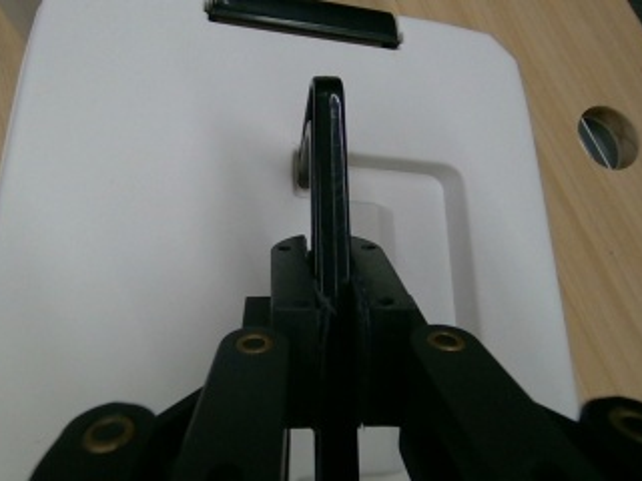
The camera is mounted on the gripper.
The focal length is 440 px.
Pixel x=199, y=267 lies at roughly 13 centimeters from the camera.
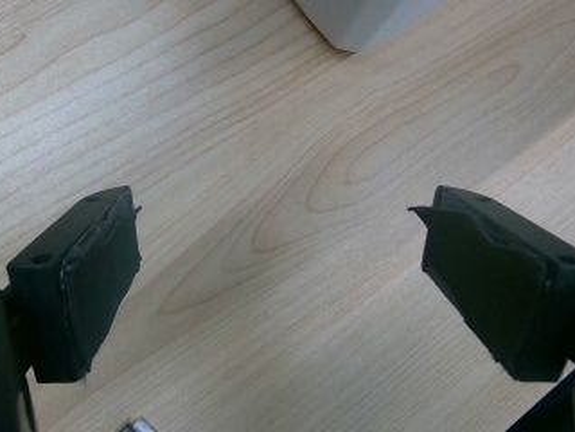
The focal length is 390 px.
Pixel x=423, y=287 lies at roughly 18 centimeters from the camera.
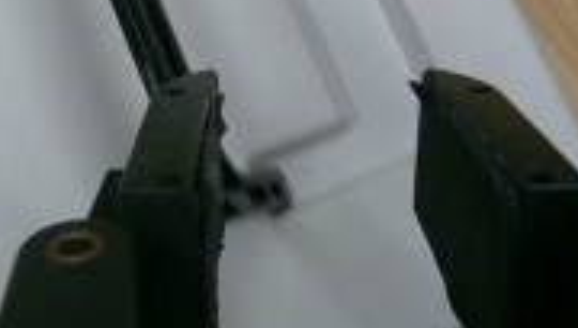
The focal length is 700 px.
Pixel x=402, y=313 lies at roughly 20 centimeters from the camera.
